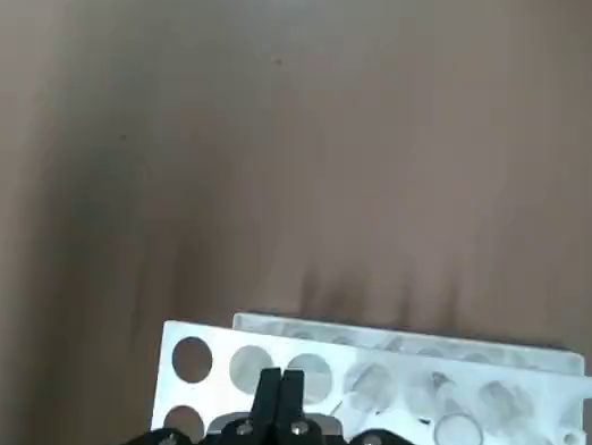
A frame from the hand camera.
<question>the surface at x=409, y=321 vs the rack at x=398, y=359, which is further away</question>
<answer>The surface at x=409, y=321.</answer>
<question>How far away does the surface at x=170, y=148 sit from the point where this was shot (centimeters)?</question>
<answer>~35.2 cm.</answer>
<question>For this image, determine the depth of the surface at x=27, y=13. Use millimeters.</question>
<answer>~419 mm.</answer>
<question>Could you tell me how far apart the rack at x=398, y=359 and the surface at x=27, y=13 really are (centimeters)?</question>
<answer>~45.1 cm.</answer>
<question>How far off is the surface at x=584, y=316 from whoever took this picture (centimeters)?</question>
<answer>~25.5 cm.</answer>
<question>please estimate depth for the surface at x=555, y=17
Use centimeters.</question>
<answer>~28.6 cm.</answer>
